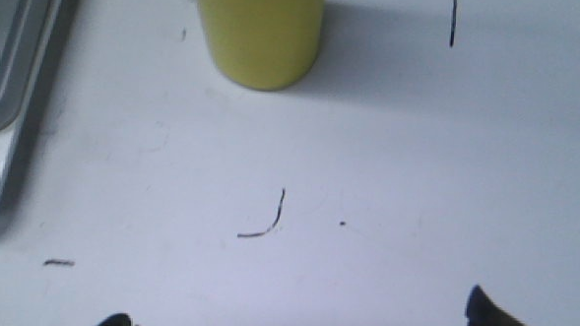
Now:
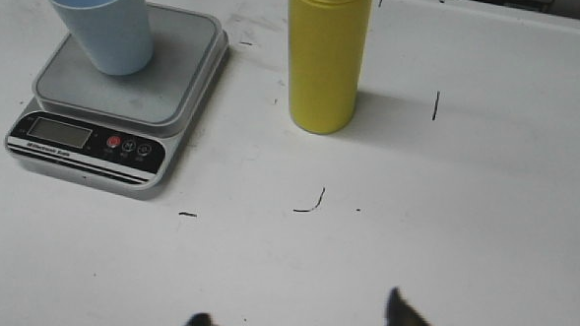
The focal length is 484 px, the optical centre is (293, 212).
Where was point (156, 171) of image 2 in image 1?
out of view
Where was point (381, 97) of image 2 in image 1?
[363, 11]
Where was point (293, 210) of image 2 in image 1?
[238, 235]
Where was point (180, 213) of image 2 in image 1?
[46, 262]
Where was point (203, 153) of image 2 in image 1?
[70, 145]
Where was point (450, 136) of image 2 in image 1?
[479, 73]
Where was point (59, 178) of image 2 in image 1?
out of view
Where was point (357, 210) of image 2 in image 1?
[341, 223]
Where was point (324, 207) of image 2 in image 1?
[287, 224]
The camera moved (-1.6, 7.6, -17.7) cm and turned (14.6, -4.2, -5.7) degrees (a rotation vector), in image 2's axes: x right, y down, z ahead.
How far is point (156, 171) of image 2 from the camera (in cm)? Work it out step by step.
Same point in image 1: out of view, so can't triangulate
Depth by eye ≈ 41.4 cm
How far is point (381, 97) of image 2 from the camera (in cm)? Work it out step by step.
Same point in image 1: (363, 11)
Lens distortion: small
Corrected for the turn = (363, 11) rotated by (-14.6, 4.2, 5.7) degrees = (407, 152)
Parallax in y = 152 − 97 = 55 px
Pixels from centre = 152 − 212 = -60 px
Depth = (focal length × move down − pixels from centre × move ahead) / parallax = (484 × 7.6 − (-60) × (-17.7)) / 55 = (3678.4 − 1062) / 55 = 2616.4 / 55 = 47.6 cm
